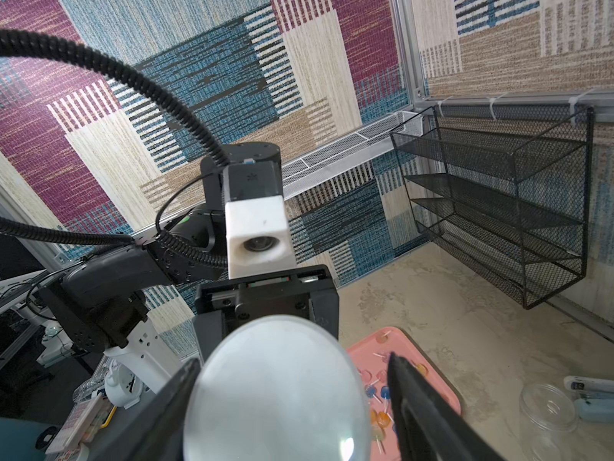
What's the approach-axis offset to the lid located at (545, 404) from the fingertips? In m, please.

The approach-axis offset between the TCP and the lid located at (545, 404) is 0.145 m.

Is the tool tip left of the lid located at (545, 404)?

Yes.

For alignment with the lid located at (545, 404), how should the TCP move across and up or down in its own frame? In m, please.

The alignment correction needed for the lid located at (545, 404) in the end effector's frame is 0.322 m to the right and 0.253 m down.

